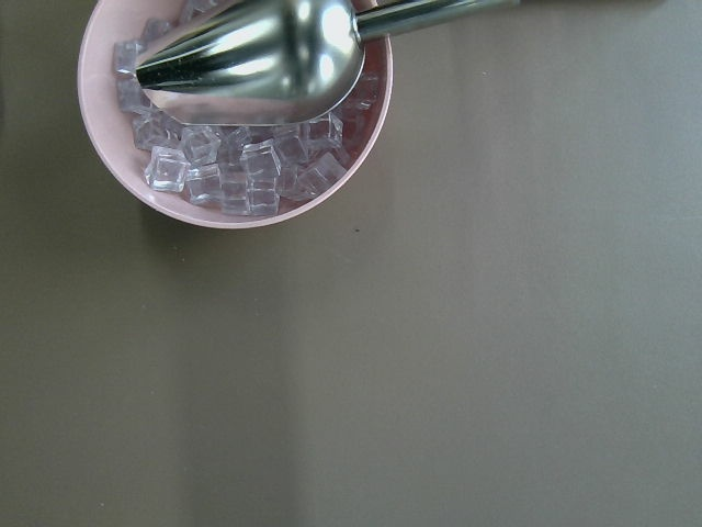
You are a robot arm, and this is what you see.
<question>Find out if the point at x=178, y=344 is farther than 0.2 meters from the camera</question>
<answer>Yes</answer>
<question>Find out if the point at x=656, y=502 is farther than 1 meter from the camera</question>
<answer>No</answer>
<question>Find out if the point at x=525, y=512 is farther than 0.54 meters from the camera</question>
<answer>No</answer>
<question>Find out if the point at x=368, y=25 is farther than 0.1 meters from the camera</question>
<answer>Yes</answer>
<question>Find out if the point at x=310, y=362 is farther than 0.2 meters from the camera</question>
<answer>Yes</answer>
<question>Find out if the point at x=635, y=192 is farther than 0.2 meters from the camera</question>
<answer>Yes</answer>
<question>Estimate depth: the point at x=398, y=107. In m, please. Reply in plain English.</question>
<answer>Looking through the camera, the point at x=398, y=107 is about 0.419 meters away.</answer>
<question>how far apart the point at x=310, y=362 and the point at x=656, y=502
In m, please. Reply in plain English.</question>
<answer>The point at x=656, y=502 lies at a distance from the point at x=310, y=362 of about 0.295 meters.</answer>
